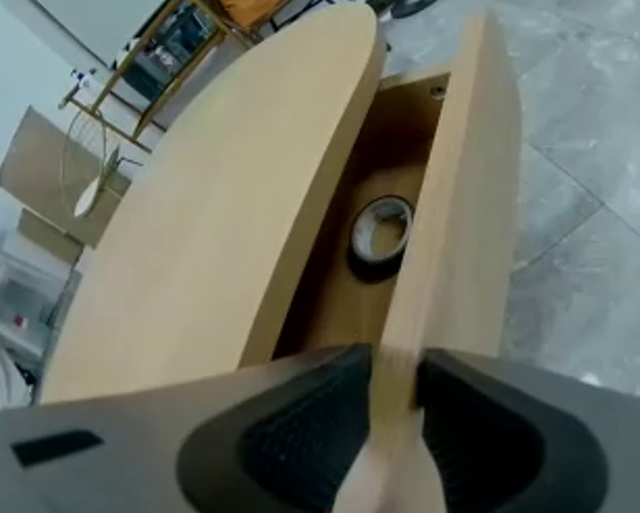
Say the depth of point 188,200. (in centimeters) 26.0 cm, roughly.
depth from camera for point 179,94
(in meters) Estimated at 1.484 m.
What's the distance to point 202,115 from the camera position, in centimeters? Close to 39.0 cm.
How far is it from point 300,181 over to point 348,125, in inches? ~1.6 in
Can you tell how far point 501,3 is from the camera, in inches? About 28.7 in from the camera.
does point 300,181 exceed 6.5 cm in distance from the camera Yes.
